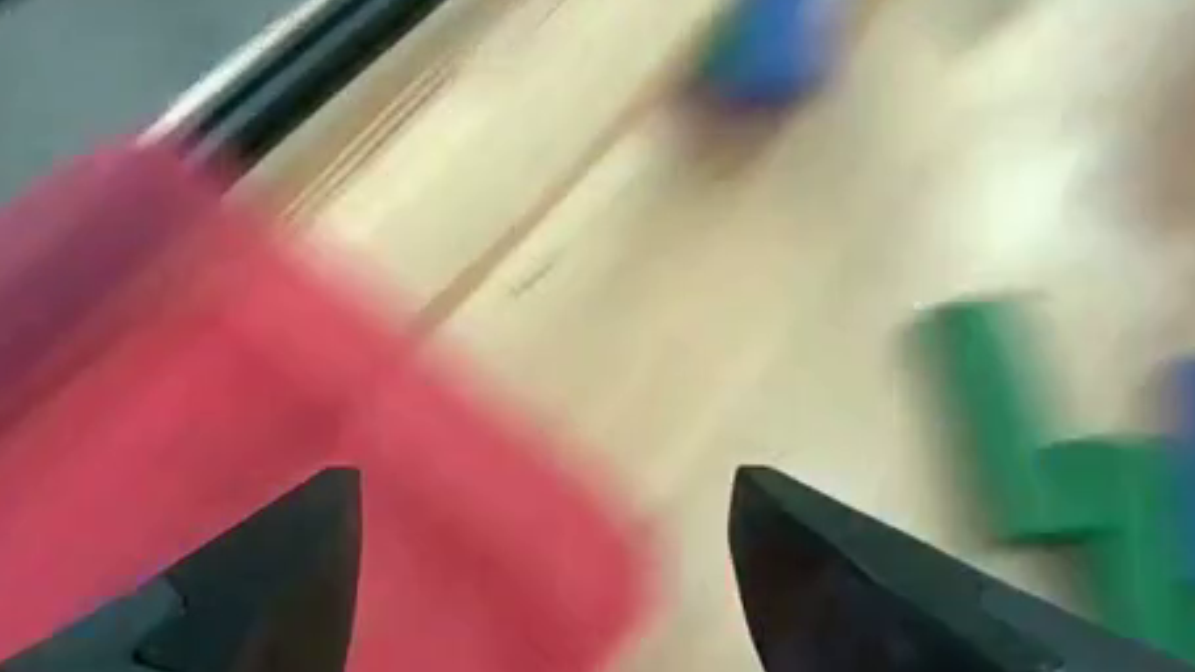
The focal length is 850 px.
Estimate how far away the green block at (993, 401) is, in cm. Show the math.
Actual size ≈ 7.3 cm
Endpoints: (959, 303), (1044, 543)
Apparent size = √((1044 − 959)² + (543 − 303)²) = 255 px
Depth = focal length × actual size / apparent size = 850 × 7.3 / 255 = 24.3 cm
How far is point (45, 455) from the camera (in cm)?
25.8
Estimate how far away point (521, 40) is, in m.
0.332
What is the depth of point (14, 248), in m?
0.223
